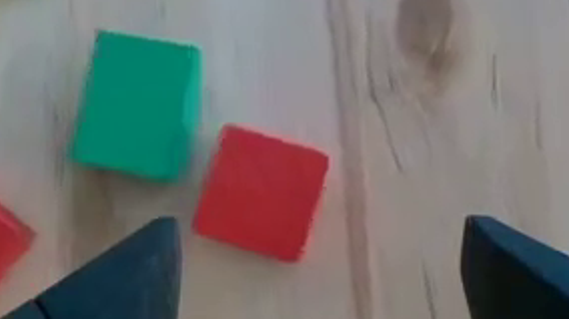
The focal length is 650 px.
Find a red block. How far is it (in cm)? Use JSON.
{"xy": [265, 179], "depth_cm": 16.6}
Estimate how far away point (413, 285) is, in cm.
19.1
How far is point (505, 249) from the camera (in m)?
0.091
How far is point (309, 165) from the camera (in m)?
0.166
